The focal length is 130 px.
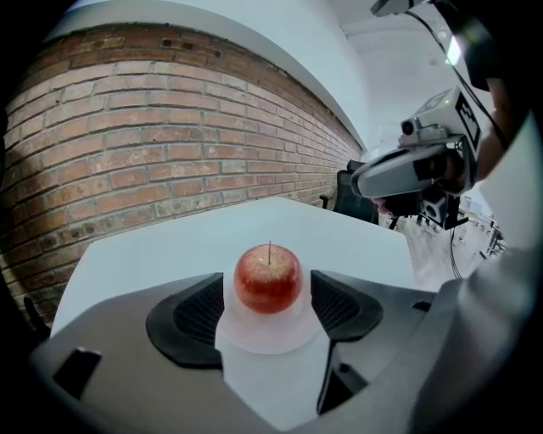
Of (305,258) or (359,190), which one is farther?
(305,258)

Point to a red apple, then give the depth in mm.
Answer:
[268,278], 109 mm

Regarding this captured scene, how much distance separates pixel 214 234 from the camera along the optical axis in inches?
12.18

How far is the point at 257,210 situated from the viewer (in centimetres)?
47.5

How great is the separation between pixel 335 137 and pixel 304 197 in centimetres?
78.8

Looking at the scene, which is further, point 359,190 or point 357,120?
point 357,120

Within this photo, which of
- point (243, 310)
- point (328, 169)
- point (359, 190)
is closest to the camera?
point (359, 190)

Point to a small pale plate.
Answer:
[266, 337]

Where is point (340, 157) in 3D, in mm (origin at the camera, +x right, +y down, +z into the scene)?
(823, -685, 1314)

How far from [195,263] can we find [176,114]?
428mm

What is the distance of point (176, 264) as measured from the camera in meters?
0.202

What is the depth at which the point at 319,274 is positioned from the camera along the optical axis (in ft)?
0.266

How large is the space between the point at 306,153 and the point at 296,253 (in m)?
0.757

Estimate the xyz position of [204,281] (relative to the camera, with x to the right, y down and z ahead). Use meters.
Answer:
(-0.041, 0.042, 0.070)

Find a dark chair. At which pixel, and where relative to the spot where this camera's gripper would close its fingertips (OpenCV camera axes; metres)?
(349,192), offset (0.784, -0.283, 1.049)

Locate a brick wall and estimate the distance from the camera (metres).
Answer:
(170, 126), 0.275 metres

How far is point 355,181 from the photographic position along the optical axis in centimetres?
10.7

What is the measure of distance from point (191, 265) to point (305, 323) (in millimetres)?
209

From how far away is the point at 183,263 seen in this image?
208 mm

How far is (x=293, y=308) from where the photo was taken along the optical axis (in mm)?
145

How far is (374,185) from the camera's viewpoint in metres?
0.092
